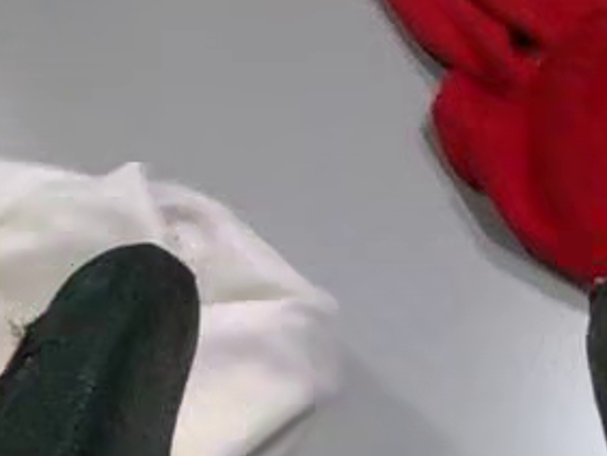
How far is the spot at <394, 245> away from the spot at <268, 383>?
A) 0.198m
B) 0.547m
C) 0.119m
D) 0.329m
C)

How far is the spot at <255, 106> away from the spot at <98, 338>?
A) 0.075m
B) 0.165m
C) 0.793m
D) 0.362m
D)

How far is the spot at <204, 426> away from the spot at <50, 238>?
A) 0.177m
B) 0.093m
B)

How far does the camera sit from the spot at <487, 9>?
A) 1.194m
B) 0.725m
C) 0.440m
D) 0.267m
C)

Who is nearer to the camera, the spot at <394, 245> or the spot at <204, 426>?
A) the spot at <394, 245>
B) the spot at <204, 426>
B)

